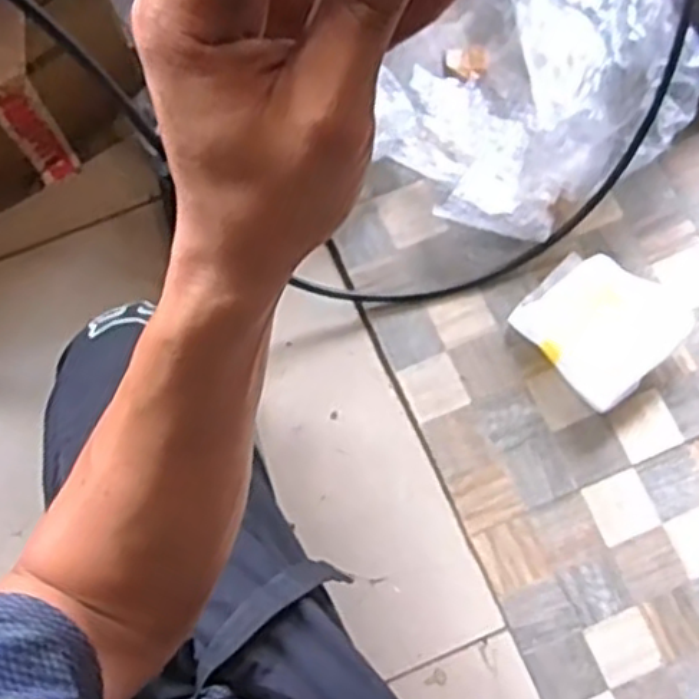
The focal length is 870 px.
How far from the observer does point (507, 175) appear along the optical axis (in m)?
1.036

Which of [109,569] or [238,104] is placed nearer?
[238,104]

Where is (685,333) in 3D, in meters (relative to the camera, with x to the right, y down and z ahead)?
(0.365, -0.015, 0.969)

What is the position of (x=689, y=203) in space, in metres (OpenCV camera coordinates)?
(0.401, -0.170, 1.070)

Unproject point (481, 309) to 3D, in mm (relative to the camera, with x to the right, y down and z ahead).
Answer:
(149, -43, 1003)

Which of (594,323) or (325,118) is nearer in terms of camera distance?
(325,118)

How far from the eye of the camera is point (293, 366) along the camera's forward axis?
97.9cm

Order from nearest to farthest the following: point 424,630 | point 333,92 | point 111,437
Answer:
point 333,92
point 111,437
point 424,630

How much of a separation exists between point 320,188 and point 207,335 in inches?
2.86

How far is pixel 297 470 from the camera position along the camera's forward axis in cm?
94.7

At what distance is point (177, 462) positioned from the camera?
0.351 meters

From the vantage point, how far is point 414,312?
100.2 centimetres

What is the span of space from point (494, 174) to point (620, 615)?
1.668 ft

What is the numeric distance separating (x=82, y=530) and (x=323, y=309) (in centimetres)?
63.4

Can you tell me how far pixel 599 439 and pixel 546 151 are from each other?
12.58 inches

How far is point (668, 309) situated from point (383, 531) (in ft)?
1.304

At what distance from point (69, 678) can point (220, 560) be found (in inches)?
3.62

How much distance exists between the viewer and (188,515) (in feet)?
1.224

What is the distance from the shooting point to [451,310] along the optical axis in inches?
39.46

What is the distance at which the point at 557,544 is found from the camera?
92.7 centimetres

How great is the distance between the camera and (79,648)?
36.0 cm

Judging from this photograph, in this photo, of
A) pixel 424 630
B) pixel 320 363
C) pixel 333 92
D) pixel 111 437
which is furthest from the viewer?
pixel 320 363

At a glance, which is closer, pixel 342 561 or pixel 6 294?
pixel 342 561
